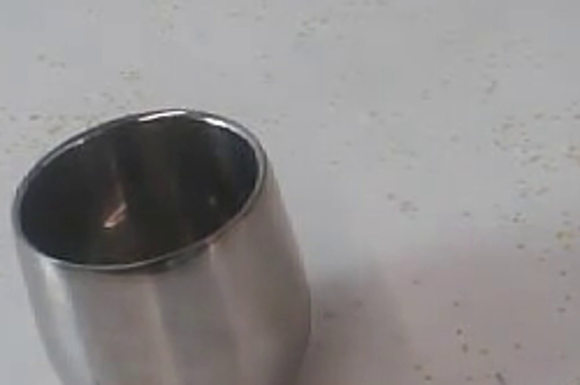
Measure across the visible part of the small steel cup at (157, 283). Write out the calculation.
Real size ≈ 6.8 cm
Edges: (39, 323), (294, 238)
Size in pixels = √((294 - 39)² + (323 - 238)²) = 269 px
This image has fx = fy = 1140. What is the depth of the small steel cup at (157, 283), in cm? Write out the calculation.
Depth = focal length × real size / size in pixels = 1140 × 6.8 / 269 = 28.8 cm
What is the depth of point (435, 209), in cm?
38.7
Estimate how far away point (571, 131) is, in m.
0.412
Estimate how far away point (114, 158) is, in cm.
31.4
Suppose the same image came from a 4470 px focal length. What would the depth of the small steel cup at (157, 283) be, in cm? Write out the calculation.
Depth = focal length × real size / size in pixels = 4470 × 6.8 / 269 = 113.0 cm
